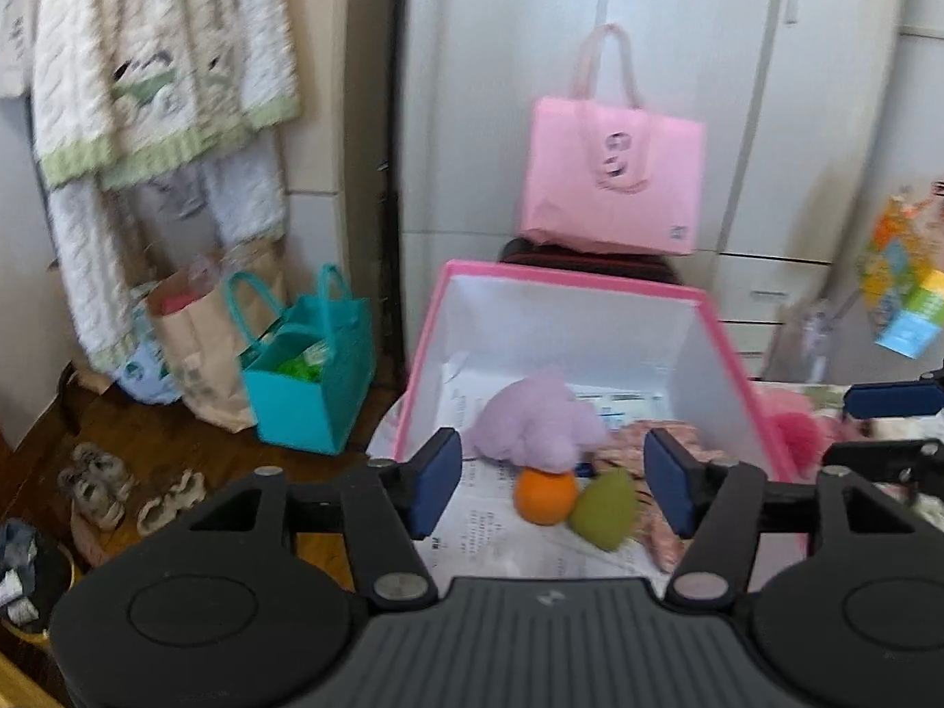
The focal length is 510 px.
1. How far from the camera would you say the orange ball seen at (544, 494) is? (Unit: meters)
0.304
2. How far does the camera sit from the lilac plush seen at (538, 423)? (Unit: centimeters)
30.8
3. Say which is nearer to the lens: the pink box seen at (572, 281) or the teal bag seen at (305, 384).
pink box
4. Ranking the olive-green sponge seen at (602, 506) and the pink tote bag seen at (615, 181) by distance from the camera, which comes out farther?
pink tote bag
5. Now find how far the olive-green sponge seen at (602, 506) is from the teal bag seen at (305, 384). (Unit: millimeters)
681
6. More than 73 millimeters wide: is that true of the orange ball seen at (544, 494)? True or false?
false
